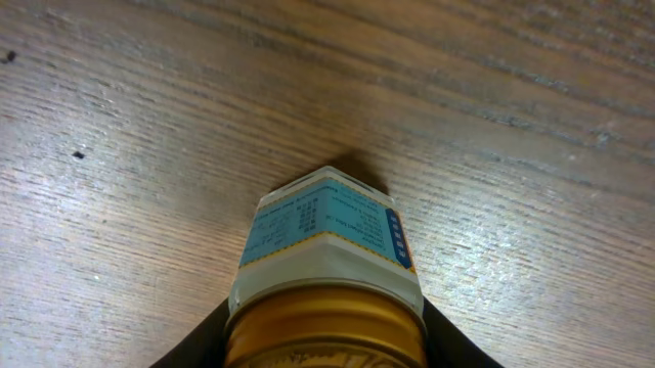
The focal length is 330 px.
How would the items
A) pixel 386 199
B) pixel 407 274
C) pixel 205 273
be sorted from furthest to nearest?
pixel 205 273
pixel 386 199
pixel 407 274

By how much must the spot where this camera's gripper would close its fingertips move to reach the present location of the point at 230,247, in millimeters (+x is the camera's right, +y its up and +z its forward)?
(-31, 13, 13)

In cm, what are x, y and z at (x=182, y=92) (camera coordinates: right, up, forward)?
(-3.7, 2.3, 8.3)

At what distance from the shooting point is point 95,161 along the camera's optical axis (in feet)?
0.305

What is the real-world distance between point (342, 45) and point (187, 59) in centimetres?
3.7

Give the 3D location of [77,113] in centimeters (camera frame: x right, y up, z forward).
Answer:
(-6.6, 1.9, 8.6)

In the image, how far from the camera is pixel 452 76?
0.262 feet

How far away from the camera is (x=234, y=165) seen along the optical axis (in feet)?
0.305

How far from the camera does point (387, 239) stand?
0.076 metres

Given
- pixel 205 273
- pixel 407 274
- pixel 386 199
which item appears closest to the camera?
pixel 407 274

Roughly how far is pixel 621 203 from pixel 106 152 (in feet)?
0.490

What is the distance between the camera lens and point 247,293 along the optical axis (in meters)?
0.063

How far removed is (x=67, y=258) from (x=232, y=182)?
0.069 metres

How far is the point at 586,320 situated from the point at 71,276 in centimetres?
19.0

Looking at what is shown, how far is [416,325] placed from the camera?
0.064 m

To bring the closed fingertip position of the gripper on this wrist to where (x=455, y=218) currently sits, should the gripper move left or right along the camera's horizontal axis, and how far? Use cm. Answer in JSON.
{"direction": "right", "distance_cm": 4.0}

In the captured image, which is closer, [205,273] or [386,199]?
[386,199]

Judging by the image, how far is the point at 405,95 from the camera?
8.2cm

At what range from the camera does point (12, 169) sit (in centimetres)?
9.5

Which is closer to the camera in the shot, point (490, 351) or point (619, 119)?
point (619, 119)

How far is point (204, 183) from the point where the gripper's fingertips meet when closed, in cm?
4.9

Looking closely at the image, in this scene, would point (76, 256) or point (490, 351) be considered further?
point (490, 351)

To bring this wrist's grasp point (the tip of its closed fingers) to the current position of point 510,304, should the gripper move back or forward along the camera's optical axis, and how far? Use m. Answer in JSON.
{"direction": "forward", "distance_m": 0.025}

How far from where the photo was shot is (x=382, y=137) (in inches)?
3.47

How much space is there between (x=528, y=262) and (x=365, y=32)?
90 mm

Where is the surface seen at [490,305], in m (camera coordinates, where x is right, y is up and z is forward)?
(0.059, -0.044, 0.120)

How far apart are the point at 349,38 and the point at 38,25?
0.071 meters
